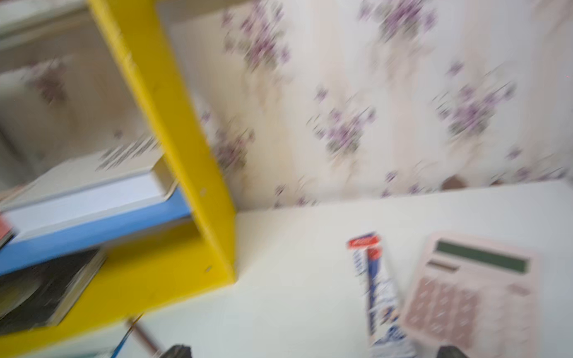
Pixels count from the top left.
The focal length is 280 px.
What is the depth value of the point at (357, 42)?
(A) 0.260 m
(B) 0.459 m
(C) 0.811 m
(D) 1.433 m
(B) 0.459 m
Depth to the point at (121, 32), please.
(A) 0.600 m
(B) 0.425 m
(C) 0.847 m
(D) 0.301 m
(D) 0.301 m
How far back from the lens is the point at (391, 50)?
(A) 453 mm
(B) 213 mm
(A) 453 mm
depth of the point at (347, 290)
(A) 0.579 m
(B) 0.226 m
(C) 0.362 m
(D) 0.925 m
(C) 0.362 m
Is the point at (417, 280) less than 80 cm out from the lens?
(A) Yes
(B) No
(A) Yes
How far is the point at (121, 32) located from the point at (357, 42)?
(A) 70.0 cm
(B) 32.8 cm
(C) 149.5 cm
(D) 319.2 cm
(B) 32.8 cm
